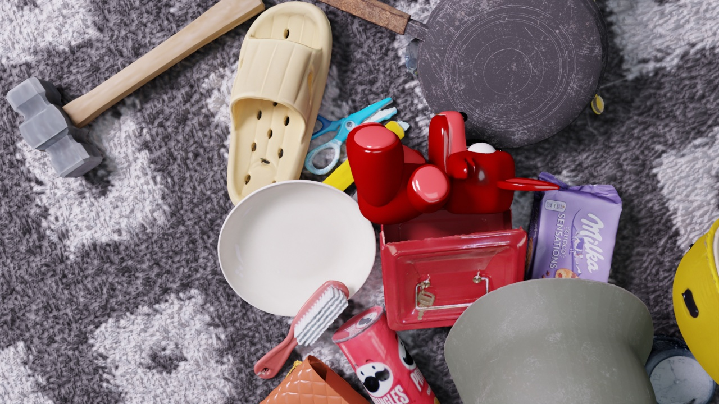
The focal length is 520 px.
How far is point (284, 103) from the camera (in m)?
0.56
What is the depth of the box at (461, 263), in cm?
60.4
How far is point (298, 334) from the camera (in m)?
0.61
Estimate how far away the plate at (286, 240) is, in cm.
61.1
